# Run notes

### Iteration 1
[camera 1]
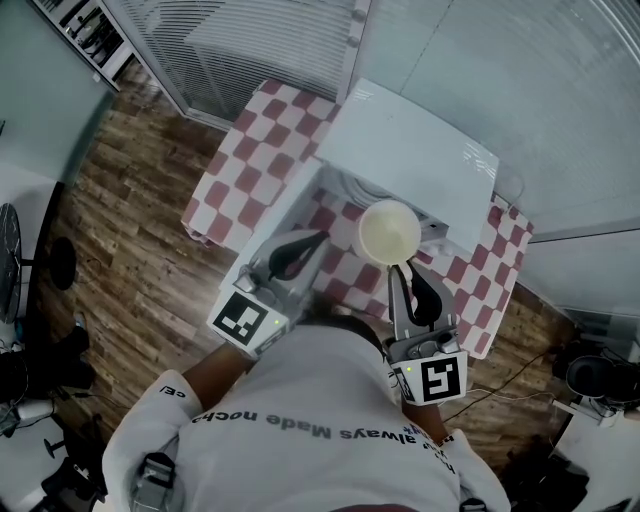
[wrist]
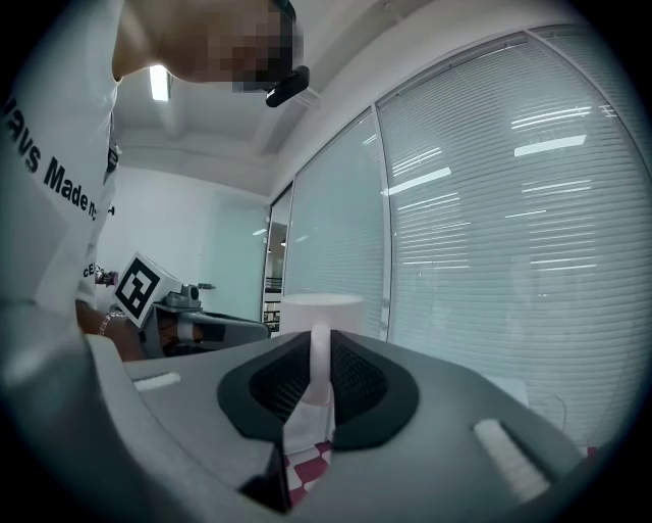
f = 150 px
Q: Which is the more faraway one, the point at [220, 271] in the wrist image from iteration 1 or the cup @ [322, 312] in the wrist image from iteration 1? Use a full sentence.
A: Of the pair the point at [220, 271] in the wrist image from iteration 1 and the cup @ [322, 312] in the wrist image from iteration 1, the one farther out is the point at [220, 271] in the wrist image from iteration 1.
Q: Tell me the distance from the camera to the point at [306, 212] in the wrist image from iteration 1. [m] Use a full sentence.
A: The scene depth at the point at [306, 212] in the wrist image from iteration 1 is 1.39 meters.

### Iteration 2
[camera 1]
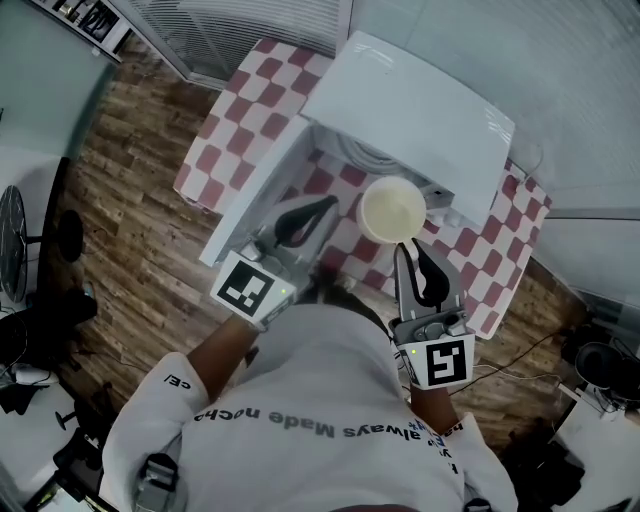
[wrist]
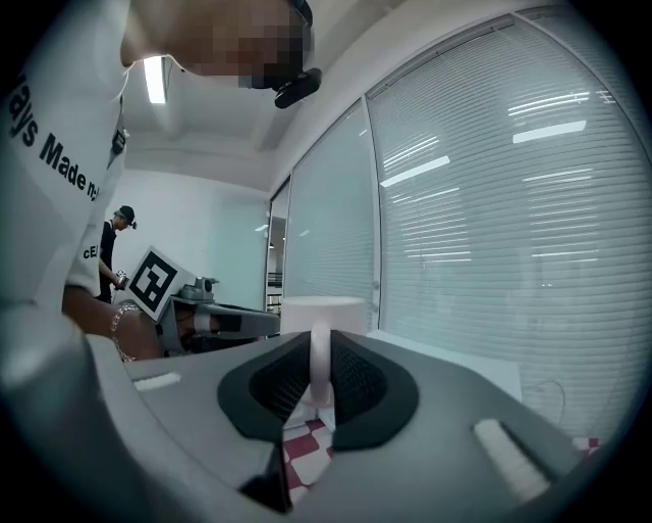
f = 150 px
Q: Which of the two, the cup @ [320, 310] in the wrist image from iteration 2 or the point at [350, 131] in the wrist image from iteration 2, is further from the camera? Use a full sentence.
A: Of the cup @ [320, 310] in the wrist image from iteration 2 and the point at [350, 131] in the wrist image from iteration 2, the camera is farther from the point at [350, 131] in the wrist image from iteration 2.

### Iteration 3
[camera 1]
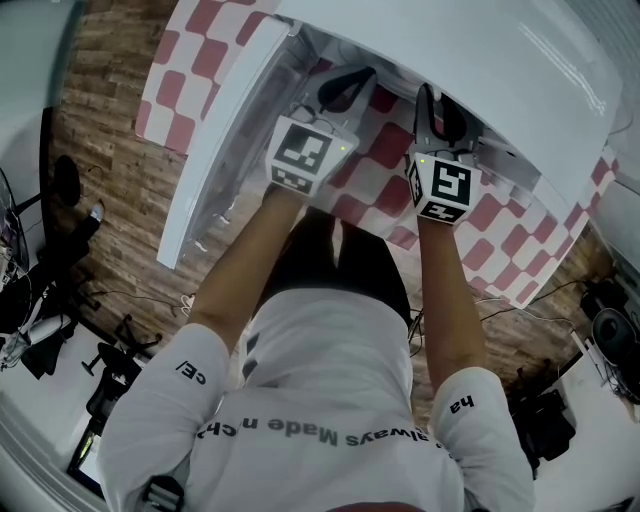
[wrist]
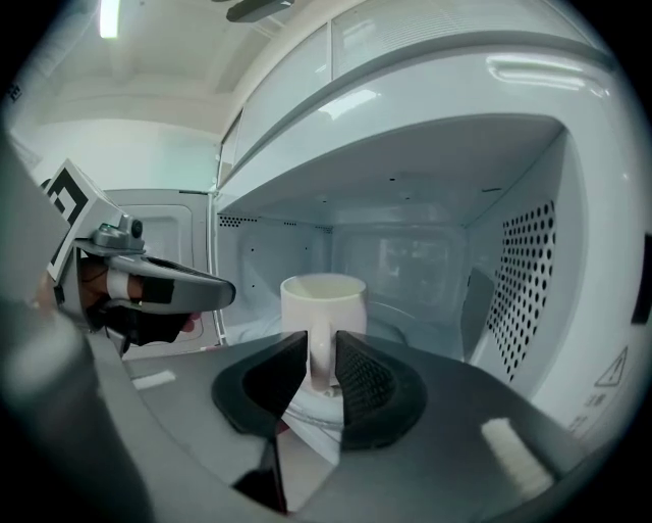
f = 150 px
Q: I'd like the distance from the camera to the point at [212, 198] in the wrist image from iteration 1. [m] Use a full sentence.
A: Along the camera's viewing axis, the point at [212, 198] in the wrist image from iteration 1 is 2.09 meters out.
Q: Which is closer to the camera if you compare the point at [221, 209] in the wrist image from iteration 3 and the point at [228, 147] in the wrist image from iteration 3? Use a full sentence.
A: Looking at the point at [221, 209] in the wrist image from iteration 3 and the point at [228, 147] in the wrist image from iteration 3, the camera sits closer to the point at [221, 209] in the wrist image from iteration 3.
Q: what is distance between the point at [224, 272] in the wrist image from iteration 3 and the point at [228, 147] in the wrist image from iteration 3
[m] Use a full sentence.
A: The direct distance between the point at [224, 272] in the wrist image from iteration 3 and the point at [228, 147] in the wrist image from iteration 3 works out to 2.79 meters.
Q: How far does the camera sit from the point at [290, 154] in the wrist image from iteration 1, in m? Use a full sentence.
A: The estimated depth of the point at [290, 154] in the wrist image from iteration 1 from the camera is 2.07 meters.
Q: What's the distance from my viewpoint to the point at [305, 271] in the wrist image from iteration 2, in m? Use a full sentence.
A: The photo places the point at [305, 271] in the wrist image from iteration 2 at a depth of 1.23 meters.
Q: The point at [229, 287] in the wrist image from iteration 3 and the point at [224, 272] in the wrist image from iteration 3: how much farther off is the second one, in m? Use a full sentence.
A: With the point at [229, 287] in the wrist image from iteration 3 set to zero depth, the point at [224, 272] in the wrist image from iteration 3 sits at 0.08 meters.
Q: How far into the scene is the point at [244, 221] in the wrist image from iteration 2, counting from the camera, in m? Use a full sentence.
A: The point at [244, 221] in the wrist image from iteration 2 lies at roughly 2.42 meters from the camera.
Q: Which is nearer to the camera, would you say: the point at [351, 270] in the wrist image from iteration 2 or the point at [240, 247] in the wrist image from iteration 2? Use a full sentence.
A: Between the point at [351, 270] in the wrist image from iteration 2 and the point at [240, 247] in the wrist image from iteration 2, the one closer to the camera is the point at [351, 270] in the wrist image from iteration 2.
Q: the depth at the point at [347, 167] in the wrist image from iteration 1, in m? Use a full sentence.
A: Seen from the camera, the point at [347, 167] in the wrist image from iteration 1 lies at a depth of 0.98 meters.
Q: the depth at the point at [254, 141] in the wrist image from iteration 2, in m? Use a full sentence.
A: The range from the camera to the point at [254, 141] in the wrist image from iteration 2 is 2.47 meters.
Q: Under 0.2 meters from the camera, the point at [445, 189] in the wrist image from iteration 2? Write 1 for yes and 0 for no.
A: 0
